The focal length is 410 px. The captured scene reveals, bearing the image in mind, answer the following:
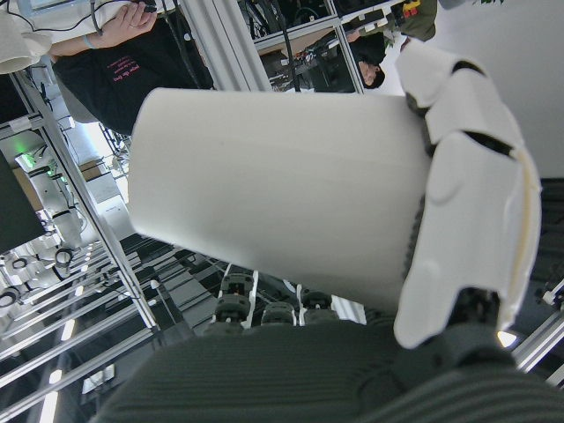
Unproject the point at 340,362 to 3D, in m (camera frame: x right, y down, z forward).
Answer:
(0.012, 0.031, 0.086)

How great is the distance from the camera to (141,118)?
135 millimetres

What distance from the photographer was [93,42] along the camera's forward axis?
1091mm

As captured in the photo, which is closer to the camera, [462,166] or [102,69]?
[462,166]

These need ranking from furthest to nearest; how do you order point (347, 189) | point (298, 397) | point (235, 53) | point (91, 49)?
point (91, 49), point (235, 53), point (347, 189), point (298, 397)

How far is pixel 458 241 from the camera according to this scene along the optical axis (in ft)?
0.26

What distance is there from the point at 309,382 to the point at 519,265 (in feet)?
0.16

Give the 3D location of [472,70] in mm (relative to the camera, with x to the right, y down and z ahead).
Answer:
(45, -34, 96)

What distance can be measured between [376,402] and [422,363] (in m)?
0.01

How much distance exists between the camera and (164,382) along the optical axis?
83 mm

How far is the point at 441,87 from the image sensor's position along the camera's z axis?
98 mm

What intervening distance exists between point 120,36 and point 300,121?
112.4 centimetres

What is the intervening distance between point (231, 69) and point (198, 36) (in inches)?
2.12

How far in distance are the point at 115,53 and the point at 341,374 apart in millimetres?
1397

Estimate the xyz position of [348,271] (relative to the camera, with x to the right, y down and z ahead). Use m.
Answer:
(0.018, 0.016, 0.114)

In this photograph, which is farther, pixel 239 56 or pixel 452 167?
pixel 239 56

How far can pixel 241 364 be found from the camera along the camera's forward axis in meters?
0.09

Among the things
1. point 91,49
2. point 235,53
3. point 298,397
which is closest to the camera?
point 298,397

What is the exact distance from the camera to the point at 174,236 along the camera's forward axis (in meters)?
0.14

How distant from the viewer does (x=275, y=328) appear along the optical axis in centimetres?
9.8

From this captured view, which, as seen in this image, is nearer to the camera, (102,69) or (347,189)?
(347,189)

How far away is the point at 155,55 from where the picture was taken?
4.355 ft
